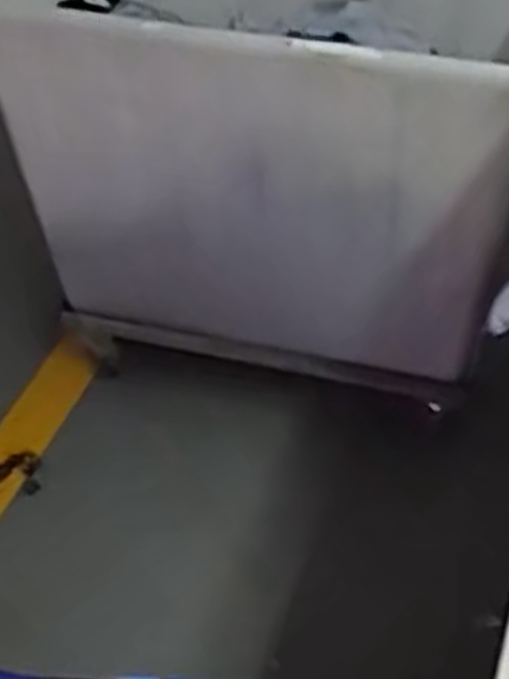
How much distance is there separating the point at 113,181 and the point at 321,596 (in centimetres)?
74.3

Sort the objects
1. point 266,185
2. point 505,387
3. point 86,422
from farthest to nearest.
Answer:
1. point 86,422
2. point 505,387
3. point 266,185

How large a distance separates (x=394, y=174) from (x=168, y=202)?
1.198 ft

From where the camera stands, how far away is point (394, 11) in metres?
1.993

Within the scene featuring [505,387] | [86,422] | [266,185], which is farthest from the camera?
[86,422]

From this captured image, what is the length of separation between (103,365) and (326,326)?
0.497 m

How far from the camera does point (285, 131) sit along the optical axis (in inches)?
52.81

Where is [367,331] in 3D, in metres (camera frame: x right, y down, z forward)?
(0.190, -0.013, 1.609)

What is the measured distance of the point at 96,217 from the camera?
5.367ft

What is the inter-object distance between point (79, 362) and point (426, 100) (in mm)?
974

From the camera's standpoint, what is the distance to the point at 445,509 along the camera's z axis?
5.157ft

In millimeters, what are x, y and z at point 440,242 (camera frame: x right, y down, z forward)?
(275, -143, 1423)

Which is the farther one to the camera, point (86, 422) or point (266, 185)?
point (86, 422)

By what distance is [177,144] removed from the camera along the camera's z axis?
4.637 feet

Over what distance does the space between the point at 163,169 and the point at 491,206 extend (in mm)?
487

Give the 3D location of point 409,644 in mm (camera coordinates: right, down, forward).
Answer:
(248, 488, 1514)

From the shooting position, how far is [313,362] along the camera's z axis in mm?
1692

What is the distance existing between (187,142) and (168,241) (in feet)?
0.762

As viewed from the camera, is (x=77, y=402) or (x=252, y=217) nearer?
(x=252, y=217)

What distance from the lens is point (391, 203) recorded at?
1404 millimetres

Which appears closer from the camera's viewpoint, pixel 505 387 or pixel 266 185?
pixel 266 185

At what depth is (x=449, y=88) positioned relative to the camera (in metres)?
1.207

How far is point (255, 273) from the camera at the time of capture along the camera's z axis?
1.607 meters
